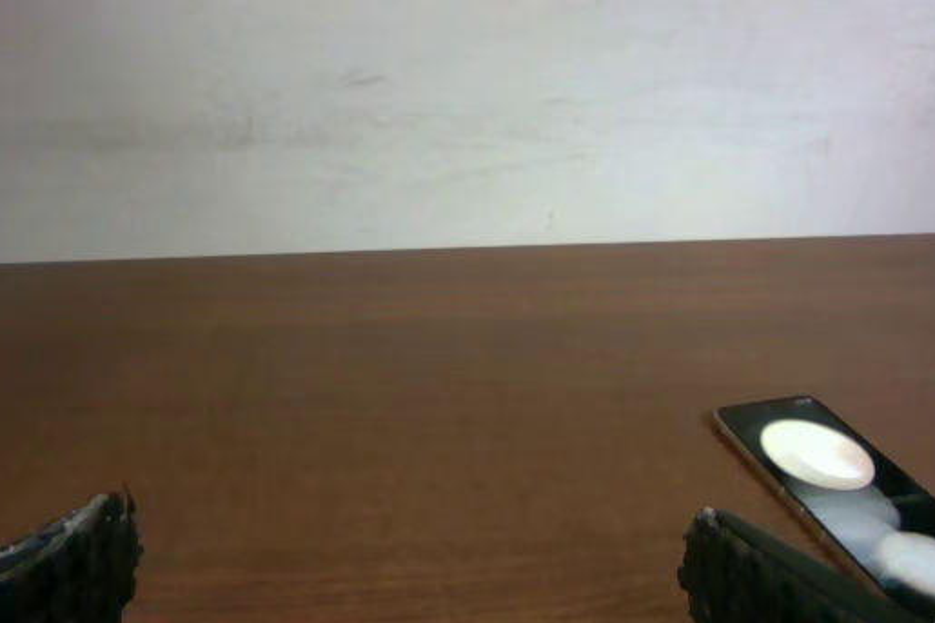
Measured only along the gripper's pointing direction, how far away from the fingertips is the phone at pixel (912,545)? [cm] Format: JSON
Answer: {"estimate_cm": 13.5}
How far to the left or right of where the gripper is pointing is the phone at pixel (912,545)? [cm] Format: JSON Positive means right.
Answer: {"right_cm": 23.5}
